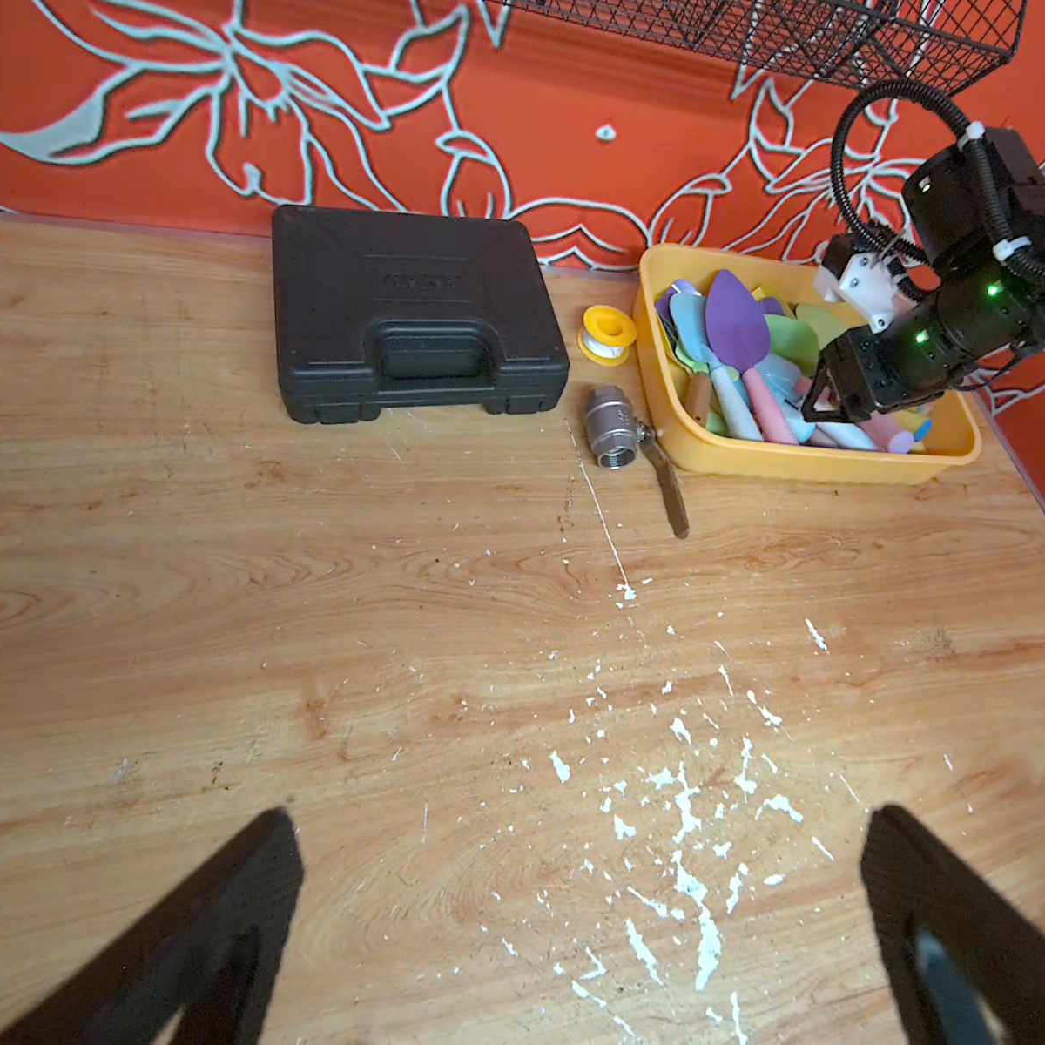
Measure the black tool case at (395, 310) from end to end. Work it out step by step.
Real size ≈ 22.7 cm
Edges: (276, 316), (550, 304)
Apparent size = √((550 − 276)² + (316 − 304)²) = 274 px
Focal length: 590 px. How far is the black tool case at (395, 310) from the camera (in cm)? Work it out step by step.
Depth = focal length × real size ÷ apparent size = 590 × 22.7 ÷ 274 = 48.9 cm
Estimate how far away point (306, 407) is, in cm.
45.6
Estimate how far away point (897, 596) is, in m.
0.56
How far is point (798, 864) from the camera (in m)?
0.42
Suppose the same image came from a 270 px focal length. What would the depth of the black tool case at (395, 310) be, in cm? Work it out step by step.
Depth = focal length × real size ÷ apparent size = 270 × 22.7 ÷ 274 = 22.4 cm
